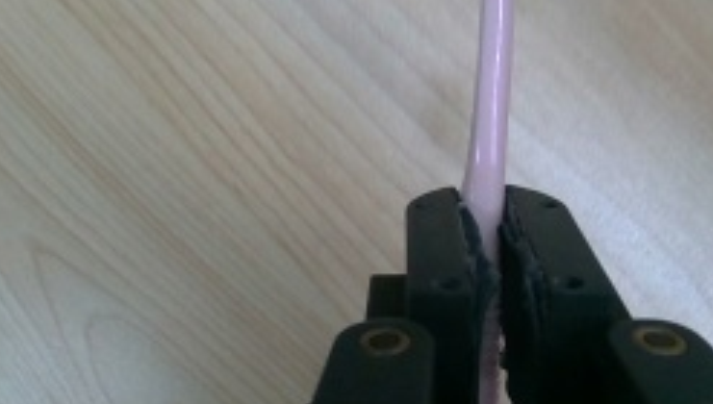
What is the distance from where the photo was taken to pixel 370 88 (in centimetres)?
19.3

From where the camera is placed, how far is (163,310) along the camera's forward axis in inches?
7.63

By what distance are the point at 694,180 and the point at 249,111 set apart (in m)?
0.14

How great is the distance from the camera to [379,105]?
0.19 metres

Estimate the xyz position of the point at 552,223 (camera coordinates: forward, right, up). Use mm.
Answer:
(91, 29, -3)

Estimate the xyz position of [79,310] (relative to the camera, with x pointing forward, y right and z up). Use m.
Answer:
(0.198, -0.083, -0.033)

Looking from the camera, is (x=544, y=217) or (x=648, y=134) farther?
(x=648, y=134)

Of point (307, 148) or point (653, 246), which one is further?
point (307, 148)

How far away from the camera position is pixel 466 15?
0.19 metres

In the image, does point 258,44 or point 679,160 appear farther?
point 258,44

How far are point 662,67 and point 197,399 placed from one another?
0.556 ft

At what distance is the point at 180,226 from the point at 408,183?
0.231ft

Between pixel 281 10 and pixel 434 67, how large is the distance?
5.2cm

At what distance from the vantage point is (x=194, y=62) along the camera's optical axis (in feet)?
0.67

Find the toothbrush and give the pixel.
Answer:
(489, 44)

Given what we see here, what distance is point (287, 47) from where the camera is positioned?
0.20 m

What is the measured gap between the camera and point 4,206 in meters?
0.21

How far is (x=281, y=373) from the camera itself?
0.18 metres
